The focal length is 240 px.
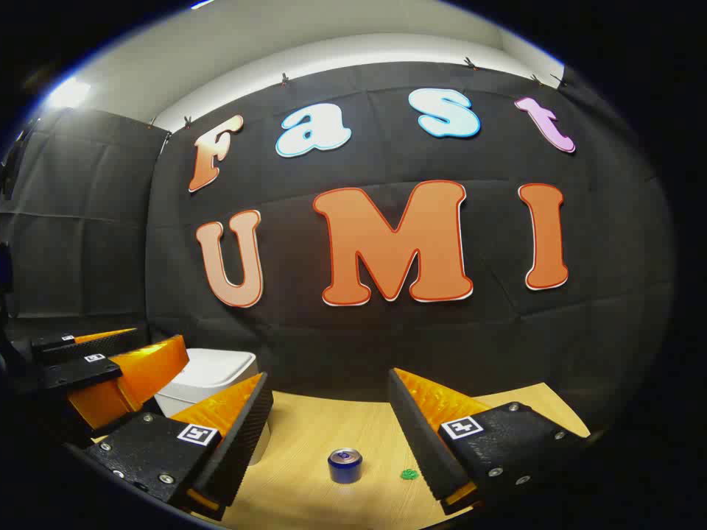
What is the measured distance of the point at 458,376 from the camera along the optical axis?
0.55 meters

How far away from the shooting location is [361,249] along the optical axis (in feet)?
1.79

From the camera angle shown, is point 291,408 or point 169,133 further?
point 169,133

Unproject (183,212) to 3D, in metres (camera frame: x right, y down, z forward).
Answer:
(-0.617, -0.230, 0.684)

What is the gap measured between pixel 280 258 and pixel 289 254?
0.03 meters

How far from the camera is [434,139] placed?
1.741 feet

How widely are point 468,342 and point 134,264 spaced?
46.26 inches

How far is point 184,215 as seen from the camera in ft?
2.23

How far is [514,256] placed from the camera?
1.629ft

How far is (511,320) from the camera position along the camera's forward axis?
509 millimetres

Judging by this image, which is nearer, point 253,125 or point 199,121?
point 253,125

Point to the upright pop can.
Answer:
(345, 465)

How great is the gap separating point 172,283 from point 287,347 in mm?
501

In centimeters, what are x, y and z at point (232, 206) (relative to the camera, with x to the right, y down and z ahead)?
(-36.1, -20.7, 62.9)

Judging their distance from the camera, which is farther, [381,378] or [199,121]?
[199,121]

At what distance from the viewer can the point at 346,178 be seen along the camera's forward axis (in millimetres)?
565

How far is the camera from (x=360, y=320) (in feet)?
1.87

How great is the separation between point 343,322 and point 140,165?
3.780 ft

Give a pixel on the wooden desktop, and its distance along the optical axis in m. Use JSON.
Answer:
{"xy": [306, 435], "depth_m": 0.463}
